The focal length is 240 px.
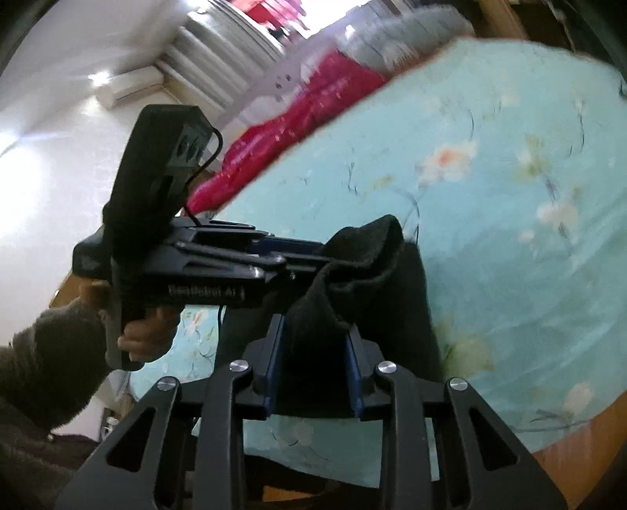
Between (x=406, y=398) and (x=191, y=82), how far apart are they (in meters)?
3.00

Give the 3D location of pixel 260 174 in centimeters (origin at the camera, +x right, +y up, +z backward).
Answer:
(-24.6, 40.5, -108.9)

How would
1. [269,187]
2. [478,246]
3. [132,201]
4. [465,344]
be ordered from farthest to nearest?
[269,187] > [478,246] > [465,344] > [132,201]

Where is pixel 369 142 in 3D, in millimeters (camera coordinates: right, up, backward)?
(128, 259, -481)

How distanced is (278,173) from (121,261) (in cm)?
79.7

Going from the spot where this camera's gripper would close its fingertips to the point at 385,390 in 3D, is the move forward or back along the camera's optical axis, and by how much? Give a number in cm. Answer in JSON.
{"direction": "back", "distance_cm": 5.9}

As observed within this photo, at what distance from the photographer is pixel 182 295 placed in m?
0.12

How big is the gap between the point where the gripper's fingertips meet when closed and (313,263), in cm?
4.0

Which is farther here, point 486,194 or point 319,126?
point 319,126

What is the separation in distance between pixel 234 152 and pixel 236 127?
25.7cm

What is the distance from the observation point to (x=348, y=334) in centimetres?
10.3

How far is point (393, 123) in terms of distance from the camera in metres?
0.46

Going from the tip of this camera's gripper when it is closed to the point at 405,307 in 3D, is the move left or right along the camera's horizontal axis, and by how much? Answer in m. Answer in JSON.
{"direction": "right", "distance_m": 0.067}

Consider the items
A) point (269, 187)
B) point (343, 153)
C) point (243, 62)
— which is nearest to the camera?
point (343, 153)

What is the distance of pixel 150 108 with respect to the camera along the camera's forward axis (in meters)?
0.09

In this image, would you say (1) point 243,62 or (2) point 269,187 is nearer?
(2) point 269,187

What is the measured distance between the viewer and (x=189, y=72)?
5.810 feet

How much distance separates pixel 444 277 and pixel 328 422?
0.16 metres

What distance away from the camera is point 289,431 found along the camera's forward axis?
0.20 metres

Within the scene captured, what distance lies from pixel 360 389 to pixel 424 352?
9.8cm

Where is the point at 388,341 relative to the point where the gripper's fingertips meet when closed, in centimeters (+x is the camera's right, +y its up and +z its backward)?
(5.2, -2.0, -2.7)

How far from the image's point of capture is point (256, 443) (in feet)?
0.68

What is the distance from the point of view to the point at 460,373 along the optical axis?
129 millimetres

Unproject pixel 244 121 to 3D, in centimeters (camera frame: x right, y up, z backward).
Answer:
(-54.1, 111.3, -166.3)

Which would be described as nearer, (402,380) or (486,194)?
(402,380)

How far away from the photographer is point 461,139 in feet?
0.87

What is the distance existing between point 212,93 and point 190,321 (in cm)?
255.9
